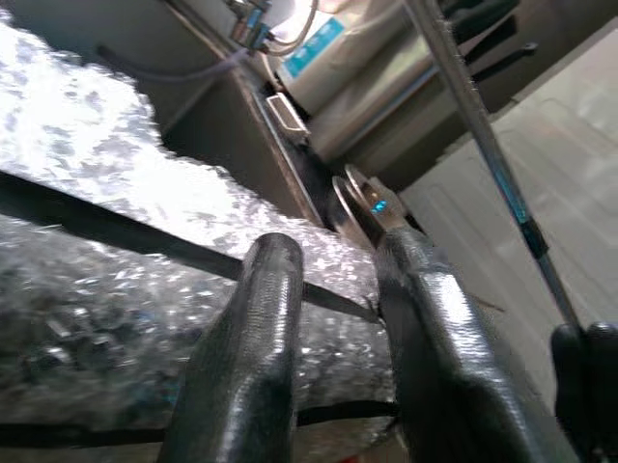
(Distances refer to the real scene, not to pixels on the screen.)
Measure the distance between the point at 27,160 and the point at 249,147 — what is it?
1.258 feet

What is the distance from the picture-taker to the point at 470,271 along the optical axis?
2.211ft

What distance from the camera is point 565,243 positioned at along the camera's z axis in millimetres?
606

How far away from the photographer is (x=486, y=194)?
70.4cm

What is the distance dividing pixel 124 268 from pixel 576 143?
0.755 meters

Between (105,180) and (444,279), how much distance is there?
0.104 metres

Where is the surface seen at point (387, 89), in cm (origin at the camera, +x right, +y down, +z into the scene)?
(10.1, -18.8, 50.6)

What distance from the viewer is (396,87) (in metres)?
0.503

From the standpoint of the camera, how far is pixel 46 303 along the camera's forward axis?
97 mm

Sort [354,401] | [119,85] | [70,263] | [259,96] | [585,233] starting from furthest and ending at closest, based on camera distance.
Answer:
[585,233] → [259,96] → [354,401] → [119,85] → [70,263]

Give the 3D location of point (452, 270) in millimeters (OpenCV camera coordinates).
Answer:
(29, 8, 77)

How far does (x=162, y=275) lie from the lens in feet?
0.406

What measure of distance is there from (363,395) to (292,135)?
35.6 cm

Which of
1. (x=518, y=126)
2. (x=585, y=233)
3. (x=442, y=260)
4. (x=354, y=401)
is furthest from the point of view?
(x=518, y=126)

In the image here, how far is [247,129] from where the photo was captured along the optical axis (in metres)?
0.489

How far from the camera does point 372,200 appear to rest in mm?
432

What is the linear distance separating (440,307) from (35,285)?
9.5 centimetres

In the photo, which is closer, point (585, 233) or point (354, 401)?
point (354, 401)

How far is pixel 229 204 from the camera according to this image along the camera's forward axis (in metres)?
0.177

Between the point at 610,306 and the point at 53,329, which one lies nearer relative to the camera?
the point at 53,329

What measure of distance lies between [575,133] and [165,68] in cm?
67.7

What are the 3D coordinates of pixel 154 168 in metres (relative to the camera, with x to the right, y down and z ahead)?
(-0.059, -0.024, 0.144)

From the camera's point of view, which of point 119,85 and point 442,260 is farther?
point 119,85
